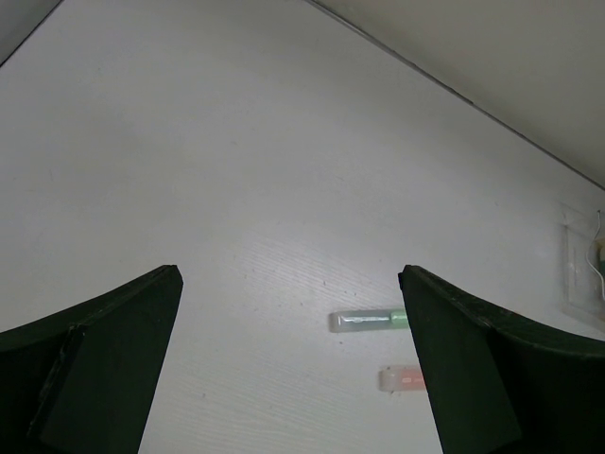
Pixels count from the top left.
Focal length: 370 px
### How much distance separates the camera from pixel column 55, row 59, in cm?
About 40.4 centimeters.

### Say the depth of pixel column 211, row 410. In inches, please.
14.4 inches or so.

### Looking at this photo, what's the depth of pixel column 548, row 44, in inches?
I'd say 21.6 inches.

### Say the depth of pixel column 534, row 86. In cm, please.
I'd say 61.6 centimeters.

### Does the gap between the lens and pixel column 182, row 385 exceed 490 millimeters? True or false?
False.

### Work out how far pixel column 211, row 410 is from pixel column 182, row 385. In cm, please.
3.8 centimeters or so.

